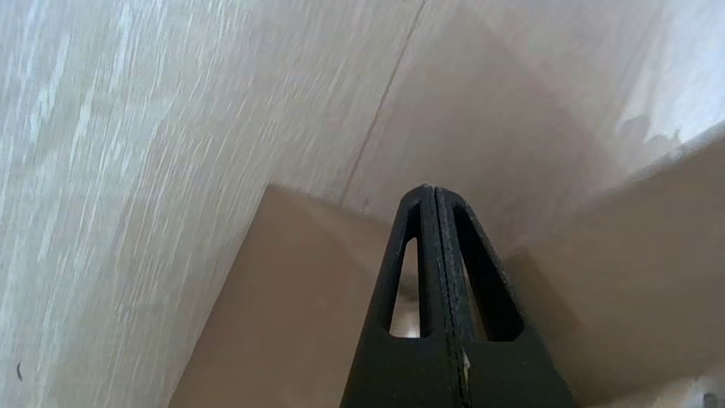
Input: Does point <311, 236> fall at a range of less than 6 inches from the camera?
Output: no
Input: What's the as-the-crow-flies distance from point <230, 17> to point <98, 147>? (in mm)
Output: about 76 millimeters
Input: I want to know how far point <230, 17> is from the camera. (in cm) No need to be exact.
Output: about 20 centimeters
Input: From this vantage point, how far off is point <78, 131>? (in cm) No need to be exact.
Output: about 18 centimeters
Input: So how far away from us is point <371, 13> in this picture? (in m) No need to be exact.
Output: about 0.23 meters
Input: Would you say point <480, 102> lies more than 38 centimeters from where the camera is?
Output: no
